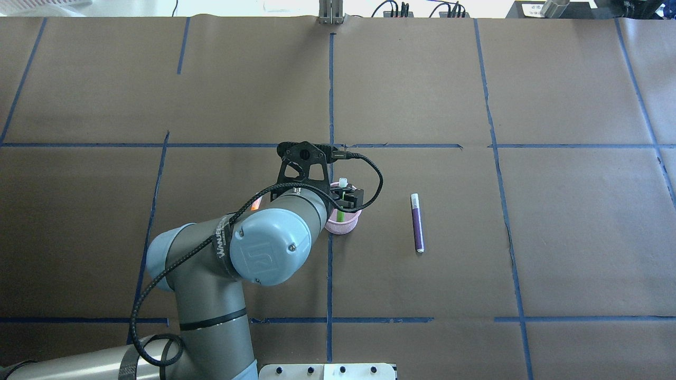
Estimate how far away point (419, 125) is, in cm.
92.1
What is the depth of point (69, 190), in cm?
85.1
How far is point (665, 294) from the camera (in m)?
0.785
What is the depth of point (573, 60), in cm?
98.9
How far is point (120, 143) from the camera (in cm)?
89.4
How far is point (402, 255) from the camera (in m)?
0.804
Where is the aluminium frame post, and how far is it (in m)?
(330, 12), 0.992 m
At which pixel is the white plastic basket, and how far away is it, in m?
(11, 8), 1.142 m
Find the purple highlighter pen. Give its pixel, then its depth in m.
(415, 198), 0.852 m
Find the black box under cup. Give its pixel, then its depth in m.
(576, 9), 1.105 m
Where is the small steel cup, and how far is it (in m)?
(552, 9), 1.075 m
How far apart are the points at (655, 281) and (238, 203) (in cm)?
92.3
